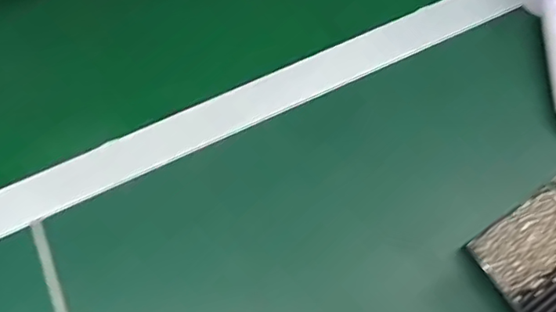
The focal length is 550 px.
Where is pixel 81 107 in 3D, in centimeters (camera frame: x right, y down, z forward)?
(-26.0, -6.7, 78.7)

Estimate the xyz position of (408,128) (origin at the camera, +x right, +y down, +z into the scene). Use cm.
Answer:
(18.0, -3.7, 73.6)

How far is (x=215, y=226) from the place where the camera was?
794 mm

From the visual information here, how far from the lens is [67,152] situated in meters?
0.781

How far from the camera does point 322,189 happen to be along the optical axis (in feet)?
2.617

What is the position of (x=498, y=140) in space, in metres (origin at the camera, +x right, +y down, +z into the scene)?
(0.284, -0.019, 0.674)

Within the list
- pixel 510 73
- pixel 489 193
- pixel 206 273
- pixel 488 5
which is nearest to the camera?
pixel 488 5

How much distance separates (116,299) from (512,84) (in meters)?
0.556

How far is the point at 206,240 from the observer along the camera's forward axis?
78.9cm

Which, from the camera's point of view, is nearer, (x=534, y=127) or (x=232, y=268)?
(x=534, y=127)

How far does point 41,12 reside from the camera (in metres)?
0.751

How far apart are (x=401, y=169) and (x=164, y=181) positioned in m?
0.326

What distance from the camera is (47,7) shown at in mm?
752

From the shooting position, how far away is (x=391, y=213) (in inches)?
30.57

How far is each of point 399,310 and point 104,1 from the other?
0.584 m

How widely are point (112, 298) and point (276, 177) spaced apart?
0.256 meters

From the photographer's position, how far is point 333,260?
2.609 feet

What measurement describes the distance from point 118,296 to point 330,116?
1.165 ft

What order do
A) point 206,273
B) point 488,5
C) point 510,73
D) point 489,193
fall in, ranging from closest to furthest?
1. point 488,5
2. point 510,73
3. point 489,193
4. point 206,273

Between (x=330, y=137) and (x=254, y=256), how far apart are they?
0.654ft

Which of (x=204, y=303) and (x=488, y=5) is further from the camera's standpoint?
(x=204, y=303)

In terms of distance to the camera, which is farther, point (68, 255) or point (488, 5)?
point (68, 255)

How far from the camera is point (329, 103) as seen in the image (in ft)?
2.516
